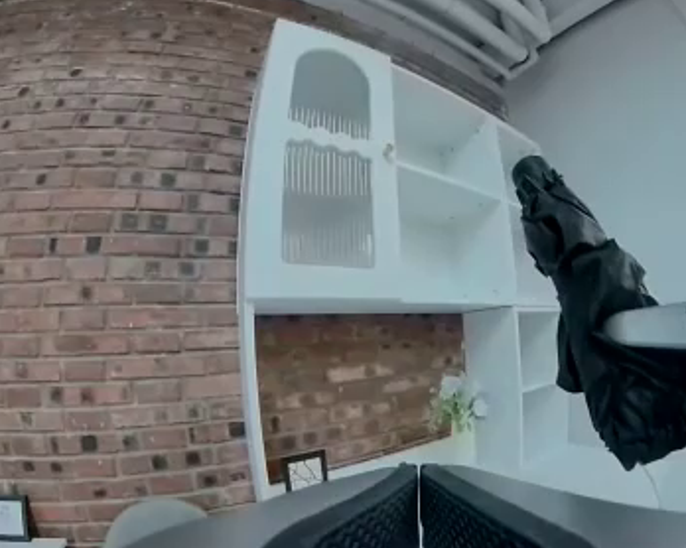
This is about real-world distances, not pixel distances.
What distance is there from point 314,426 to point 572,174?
1.508m

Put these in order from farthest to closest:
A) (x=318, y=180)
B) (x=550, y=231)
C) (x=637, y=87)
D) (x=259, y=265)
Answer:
1. (x=637, y=87)
2. (x=318, y=180)
3. (x=259, y=265)
4. (x=550, y=231)

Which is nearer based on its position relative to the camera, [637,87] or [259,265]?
[259,265]

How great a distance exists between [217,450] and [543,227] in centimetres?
82.7

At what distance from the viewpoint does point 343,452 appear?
2.578 feet

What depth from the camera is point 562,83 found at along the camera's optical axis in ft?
3.890

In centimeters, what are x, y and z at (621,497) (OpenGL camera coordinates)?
(64.3, -52.3, -38.5)

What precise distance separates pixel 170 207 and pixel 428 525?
0.879 metres

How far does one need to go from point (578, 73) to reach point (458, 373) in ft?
5.245

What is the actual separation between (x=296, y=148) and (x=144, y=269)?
47.1cm

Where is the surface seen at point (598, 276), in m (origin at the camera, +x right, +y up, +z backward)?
(0.175, 0.004, -0.161)

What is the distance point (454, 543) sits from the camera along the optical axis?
0.065 m

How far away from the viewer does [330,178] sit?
600mm

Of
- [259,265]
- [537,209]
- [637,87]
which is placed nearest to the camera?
[537,209]

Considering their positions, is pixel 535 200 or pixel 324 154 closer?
pixel 535 200

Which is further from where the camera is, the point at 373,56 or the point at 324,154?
the point at 373,56

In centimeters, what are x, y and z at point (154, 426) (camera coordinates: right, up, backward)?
(-47.3, -34.4, -63.7)

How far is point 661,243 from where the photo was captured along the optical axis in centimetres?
75.2

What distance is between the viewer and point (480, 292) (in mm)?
874

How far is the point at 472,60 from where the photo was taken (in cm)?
140.1

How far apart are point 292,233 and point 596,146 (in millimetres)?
1394

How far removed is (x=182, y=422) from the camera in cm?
66.4

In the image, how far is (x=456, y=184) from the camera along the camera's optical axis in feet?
2.484
